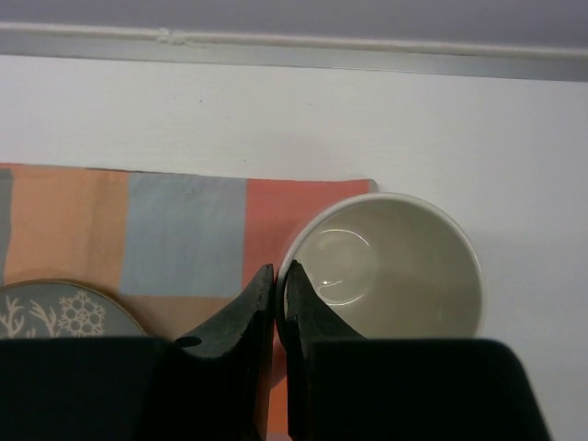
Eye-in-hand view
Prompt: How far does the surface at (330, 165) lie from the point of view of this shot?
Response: 31.4 centimetres.

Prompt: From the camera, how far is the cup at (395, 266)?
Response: 19.0 centimetres.

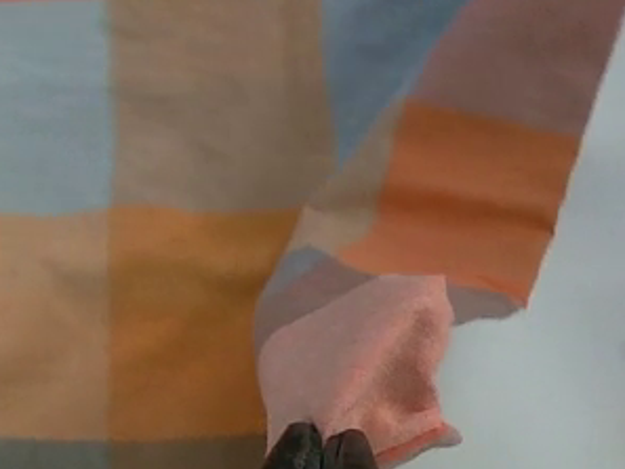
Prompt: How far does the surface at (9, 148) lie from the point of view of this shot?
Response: 37.2 centimetres.

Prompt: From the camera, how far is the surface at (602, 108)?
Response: 68.5 centimetres.

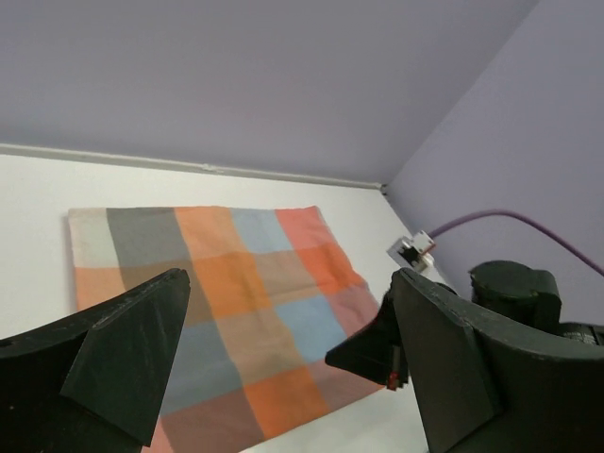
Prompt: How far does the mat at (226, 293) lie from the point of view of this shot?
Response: 54.5 centimetres.

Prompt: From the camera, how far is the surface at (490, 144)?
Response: 84.5 centimetres.

